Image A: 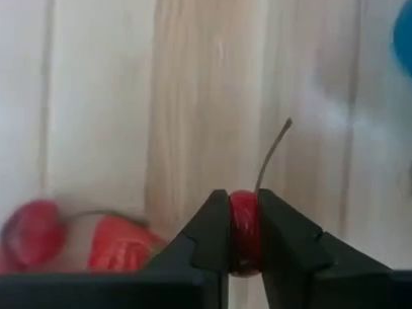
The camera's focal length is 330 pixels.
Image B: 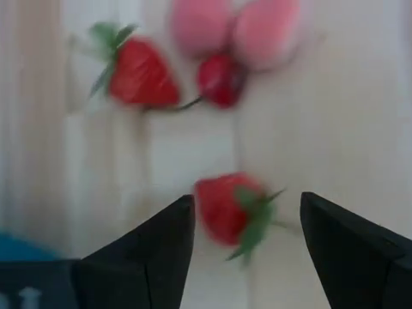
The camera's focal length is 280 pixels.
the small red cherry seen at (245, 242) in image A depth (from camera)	9 centimetres.
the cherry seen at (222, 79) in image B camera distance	13 centimetres.
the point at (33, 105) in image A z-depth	14 centimetres.
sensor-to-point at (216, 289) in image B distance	13 centimetres.
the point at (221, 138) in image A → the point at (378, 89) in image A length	6 centimetres.
